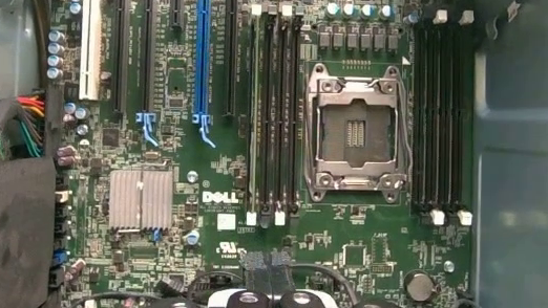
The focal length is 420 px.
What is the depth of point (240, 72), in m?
0.312
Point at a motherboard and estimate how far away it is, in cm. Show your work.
Location: (269, 91)
Edges: (64, 116), (470, 116)
Apparent size = 470 - 64 = 406 px
Real size: about 30.3 cm
Depth = focal length * real size / apparent size = 420 * 30.3 / 406 = 31.3 cm
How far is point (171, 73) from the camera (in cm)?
31.1
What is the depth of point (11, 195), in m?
0.227
